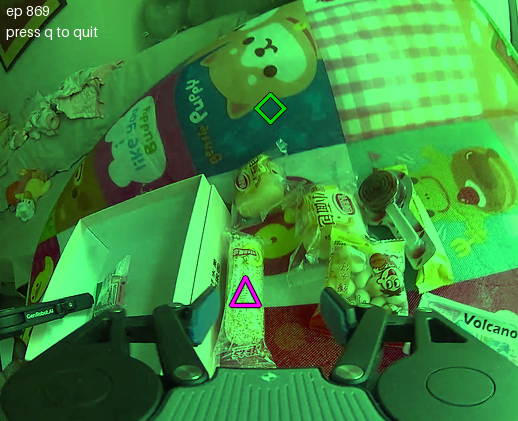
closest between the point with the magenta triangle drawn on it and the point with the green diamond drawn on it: the point with the magenta triangle drawn on it
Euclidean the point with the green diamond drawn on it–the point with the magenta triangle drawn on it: 22 centimeters
